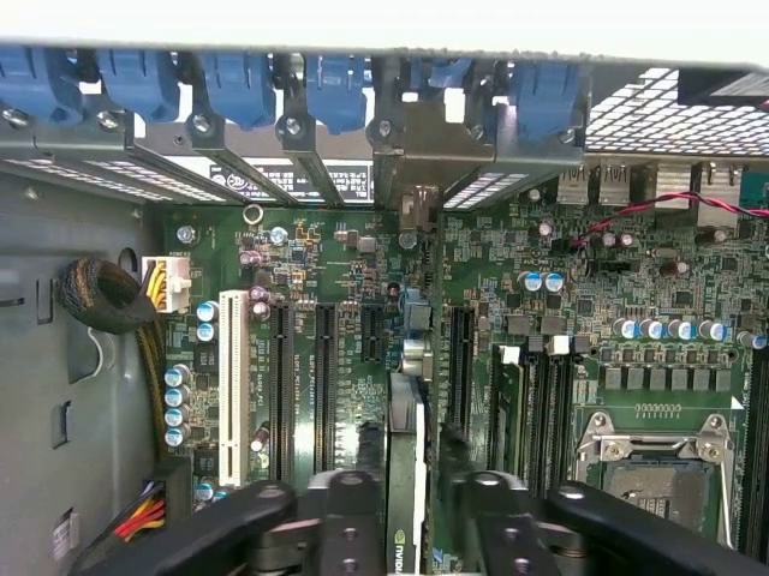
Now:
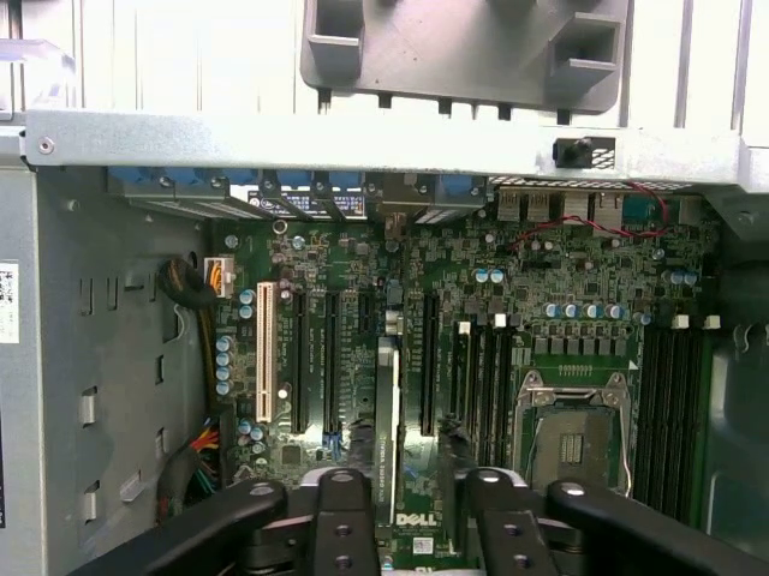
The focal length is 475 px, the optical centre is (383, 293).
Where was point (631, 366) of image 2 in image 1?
[734, 405]
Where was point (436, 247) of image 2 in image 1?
[469, 243]
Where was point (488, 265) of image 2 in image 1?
[540, 267]
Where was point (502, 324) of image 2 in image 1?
[565, 349]
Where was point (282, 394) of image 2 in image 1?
[256, 445]
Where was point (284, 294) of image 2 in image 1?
[258, 307]
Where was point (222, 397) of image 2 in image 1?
[175, 449]
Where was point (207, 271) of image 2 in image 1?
[145, 276]
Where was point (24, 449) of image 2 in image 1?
out of view
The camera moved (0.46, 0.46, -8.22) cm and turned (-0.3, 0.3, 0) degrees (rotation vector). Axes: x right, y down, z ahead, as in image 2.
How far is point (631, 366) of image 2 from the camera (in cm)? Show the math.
Match in image 1: (734, 405)
Lens distortion: small
With the camera's turn undone = (734, 405) rotated by (0.3, -0.3, 0) degrees = (730, 402)
Parallax in x = 730 - 631 = 99 px
Pixels from centre = 730 - 383 = 347 px
Depth = (focal length * move right - pixels from centre * move ahead) / parallax = (475 * 0.46 - 347 * (-8.22)) / 99 = (218.5 - (-2852.34)) / 99 = 3070.84 / 99 = 31.0 cm
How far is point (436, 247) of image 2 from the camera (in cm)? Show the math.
Match in image 1: (469, 243)
Lens distortion: small
With the camera's turn undone = (469, 243) rotated by (0.3, -0.3, 0) degrees = (466, 241)
Parallax in x = 466 - 436 = 30 px
Pixels from centre = 466 - 383 = 83 px
Depth = (focal length * move right - pixels from centre * move ahead) / parallax = (475 * 0.46 - 83 * (-8.22)) / 30 = (218.5 - (-682.26)) / 30 = 900.76 / 30 = 30.0 cm
